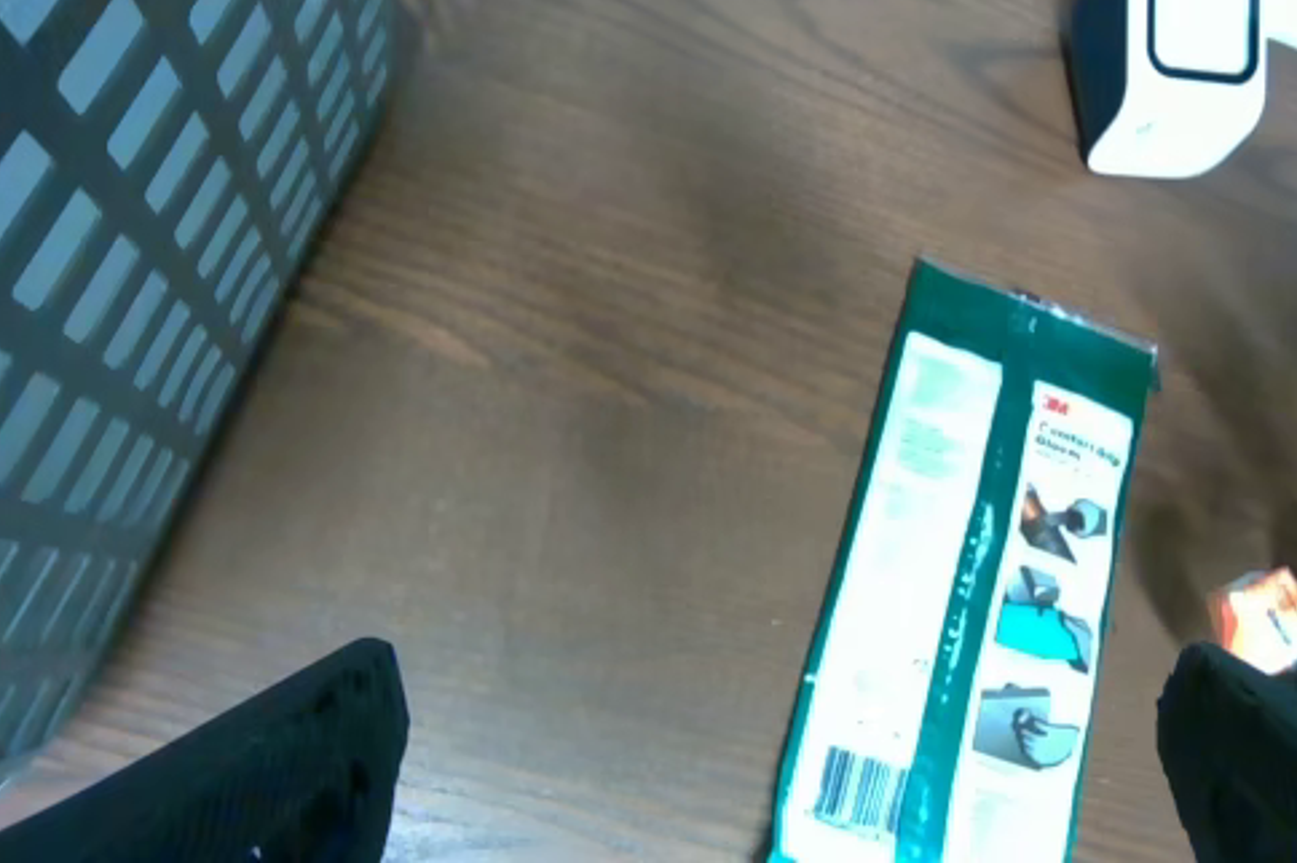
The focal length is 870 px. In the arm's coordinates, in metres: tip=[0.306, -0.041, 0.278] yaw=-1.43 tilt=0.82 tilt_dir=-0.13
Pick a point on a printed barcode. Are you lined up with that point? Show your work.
Printed barcode: at (858, 800)
Where the gripper would land if lowered vertically: (583, 679)
Error right in the picture ≈ 0.115 m
Error up in the picture ≈ -0.048 m
Picture right, in the arm's axes = (cos(yaw), sin(yaw)) = (cos(-1.43), sin(-1.43)) = (0.140, -0.990)
Picture up, in the arm's axes = (-sin(yaw), cos(yaw)) = (0.990, 0.140)
Move = error right × picture right + error up × picture up = 0.115 × (0.140, -0.990) + (-0.048) × (0.990, 0.140) = (-0.031, -0.121) m
New position = tip + move = (0.306, -0.041) + (-0.031, -0.121) = (0.275, -0.162) m
Distance to move = √((-0.031)² + (-0.121)²) = 0.125 m
Lined up (within 0.02 m)? 0.125 ≥ 0.02, so no
